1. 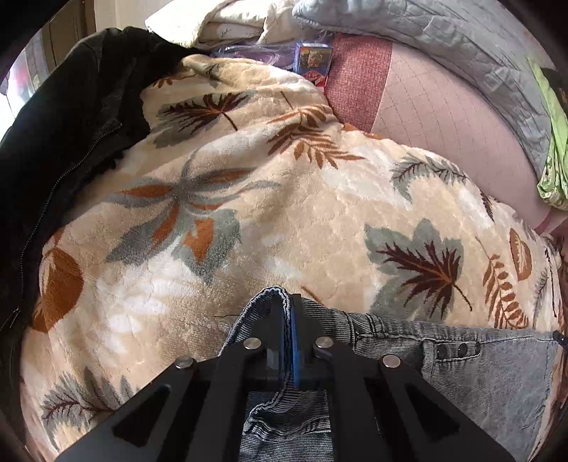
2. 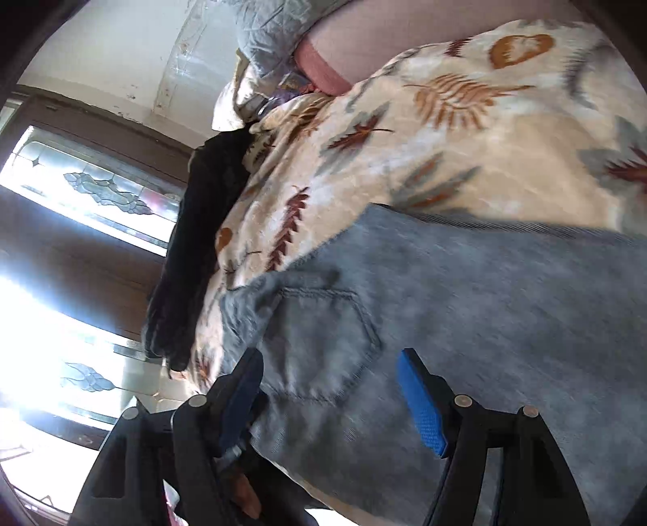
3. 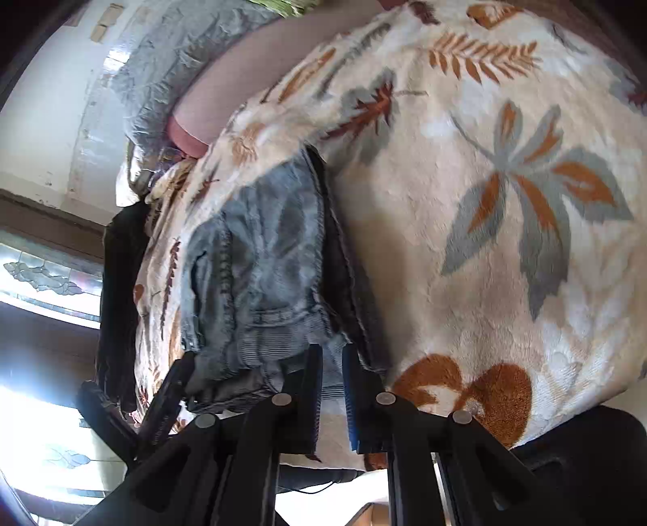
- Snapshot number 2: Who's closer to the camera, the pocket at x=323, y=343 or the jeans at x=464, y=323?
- The jeans
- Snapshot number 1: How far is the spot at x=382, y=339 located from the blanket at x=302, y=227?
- About 11.1 cm
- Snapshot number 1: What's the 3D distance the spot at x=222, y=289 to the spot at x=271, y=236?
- About 6.1 cm
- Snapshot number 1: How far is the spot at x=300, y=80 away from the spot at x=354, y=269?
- About 30.1 cm
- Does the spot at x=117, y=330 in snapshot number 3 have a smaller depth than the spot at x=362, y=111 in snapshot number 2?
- No
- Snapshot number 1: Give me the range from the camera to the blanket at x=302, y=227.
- About 18.6 cm
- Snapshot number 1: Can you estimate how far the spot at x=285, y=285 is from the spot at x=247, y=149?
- About 13.9 cm
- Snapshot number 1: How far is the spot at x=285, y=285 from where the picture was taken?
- About 16.0 cm
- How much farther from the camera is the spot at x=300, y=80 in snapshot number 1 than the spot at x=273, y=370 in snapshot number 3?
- 11.8 cm
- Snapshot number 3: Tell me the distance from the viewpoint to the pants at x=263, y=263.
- About 18.5 cm
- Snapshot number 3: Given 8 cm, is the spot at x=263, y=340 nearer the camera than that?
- No
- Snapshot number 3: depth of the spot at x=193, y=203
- About 46.0 cm
